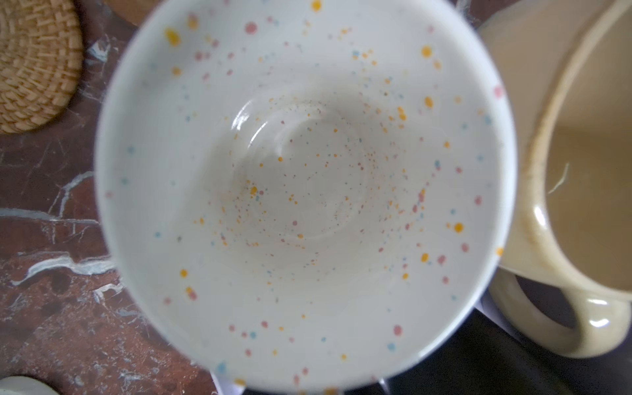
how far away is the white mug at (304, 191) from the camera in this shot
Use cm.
Around 12.6cm.

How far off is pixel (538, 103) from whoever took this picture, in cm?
Around 5.3cm.

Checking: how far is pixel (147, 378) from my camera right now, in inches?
Around 6.9in.

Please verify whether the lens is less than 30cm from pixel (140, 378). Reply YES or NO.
YES.

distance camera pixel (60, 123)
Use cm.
Around 13.6cm.

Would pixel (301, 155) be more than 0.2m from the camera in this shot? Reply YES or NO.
NO.

